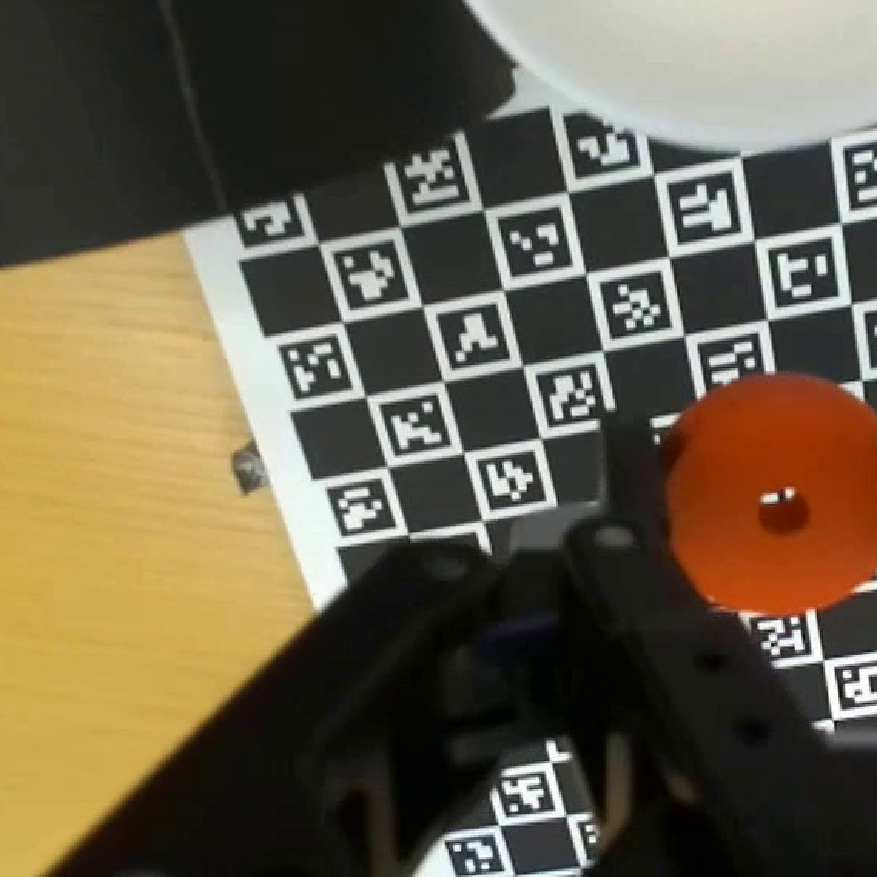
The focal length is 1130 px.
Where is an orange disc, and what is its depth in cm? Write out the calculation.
Position in the image: (788, 493)
Opposite edges: (770, 374), (799, 611)
Apparent size = √((799 - 770)² + (611 - 374)²) = 239 px
Actual size ≈ 3.5 cm
Distance = focal length · actual size / apparent size = 1130 · 3.5 / 239 = 16.5 cm
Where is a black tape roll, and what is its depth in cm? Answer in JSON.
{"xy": [96, 54], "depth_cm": 15.0}
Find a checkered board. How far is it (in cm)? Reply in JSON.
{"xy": [554, 273], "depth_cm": 26.5}
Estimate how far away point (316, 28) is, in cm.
16.0
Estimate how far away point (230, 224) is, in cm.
26.4
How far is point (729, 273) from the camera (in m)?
0.264
